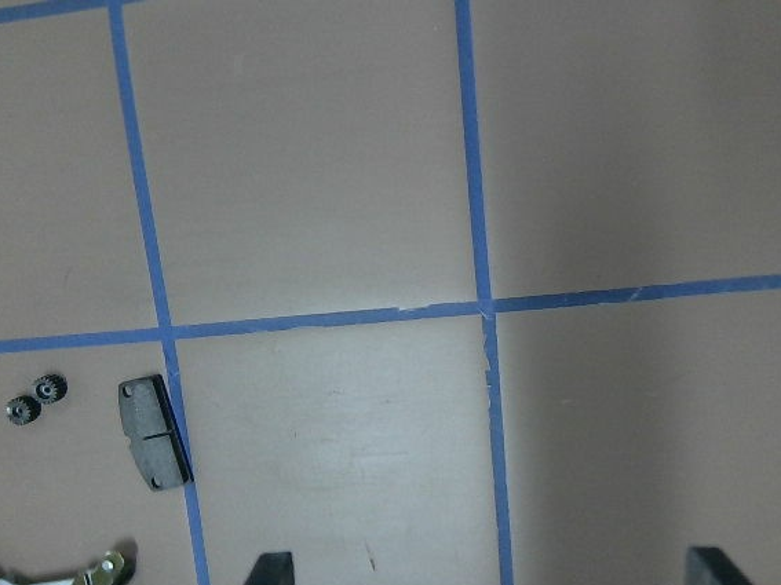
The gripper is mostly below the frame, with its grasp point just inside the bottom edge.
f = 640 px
How much approach distance remains between the fingertips and the small black toothed bearing gear @ (51, 386)?
(1) 0.657 meters
(2) 0.155 meters
(3) 0.319 meters
-> 3
left or right of the jaws: the small black toothed bearing gear @ (51, 386)
(1) right
(2) left
-> 2
